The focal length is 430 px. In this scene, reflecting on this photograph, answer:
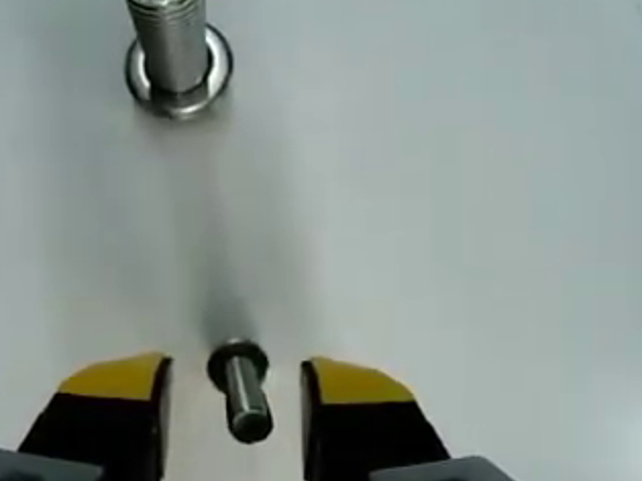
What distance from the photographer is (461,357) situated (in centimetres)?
16.0

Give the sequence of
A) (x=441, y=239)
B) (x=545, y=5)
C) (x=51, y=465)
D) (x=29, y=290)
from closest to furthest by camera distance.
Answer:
1. (x=51, y=465)
2. (x=29, y=290)
3. (x=441, y=239)
4. (x=545, y=5)

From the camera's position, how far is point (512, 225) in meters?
0.17

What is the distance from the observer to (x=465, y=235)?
0.16m

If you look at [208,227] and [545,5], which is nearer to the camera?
[208,227]

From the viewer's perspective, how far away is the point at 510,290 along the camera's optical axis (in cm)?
16.7

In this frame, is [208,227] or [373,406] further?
[208,227]

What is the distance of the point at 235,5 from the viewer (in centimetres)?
14.8

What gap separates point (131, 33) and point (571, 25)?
0.749 ft

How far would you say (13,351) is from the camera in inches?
4.77

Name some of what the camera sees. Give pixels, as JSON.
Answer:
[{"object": "small upright bolt", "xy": [237, 388]}]

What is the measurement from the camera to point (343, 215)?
5.99 inches

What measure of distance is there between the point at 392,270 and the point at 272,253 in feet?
0.14

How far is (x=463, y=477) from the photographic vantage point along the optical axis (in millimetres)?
65

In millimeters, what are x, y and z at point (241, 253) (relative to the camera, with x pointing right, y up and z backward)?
(-26, -5, -143)

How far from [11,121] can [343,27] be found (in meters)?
0.14

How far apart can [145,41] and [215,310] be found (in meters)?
0.09

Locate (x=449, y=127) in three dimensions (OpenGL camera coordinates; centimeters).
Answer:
(5.3, 4.3, -16.5)
